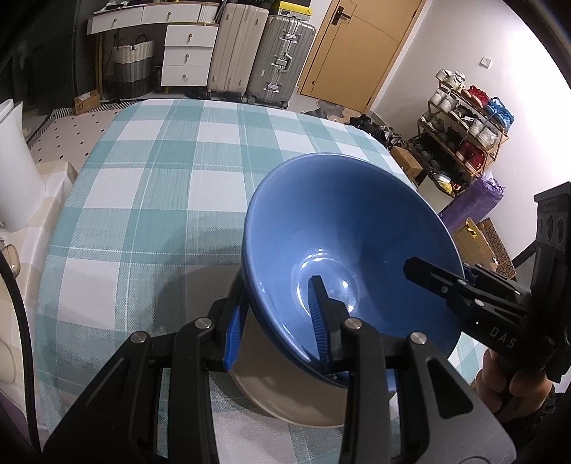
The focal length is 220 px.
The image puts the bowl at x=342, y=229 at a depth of 21 cm.
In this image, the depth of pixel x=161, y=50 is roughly 114 cm.
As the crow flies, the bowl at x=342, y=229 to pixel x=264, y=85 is 191 cm.
